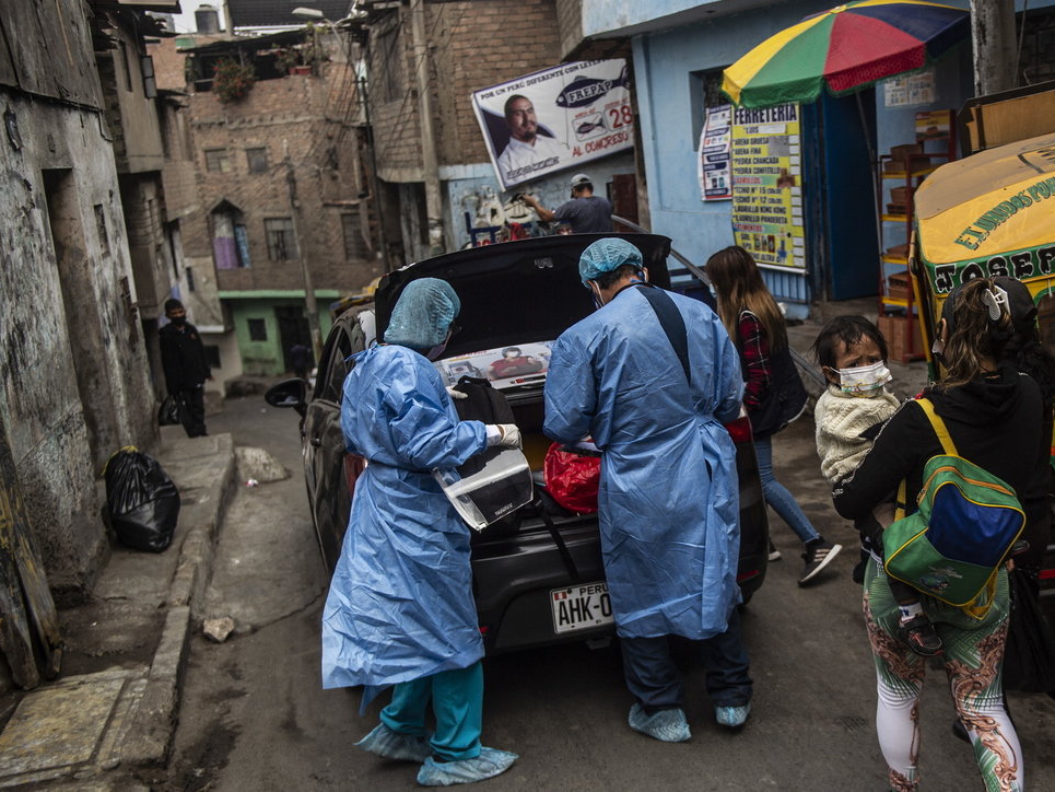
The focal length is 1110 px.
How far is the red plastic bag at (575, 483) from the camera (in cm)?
425.8
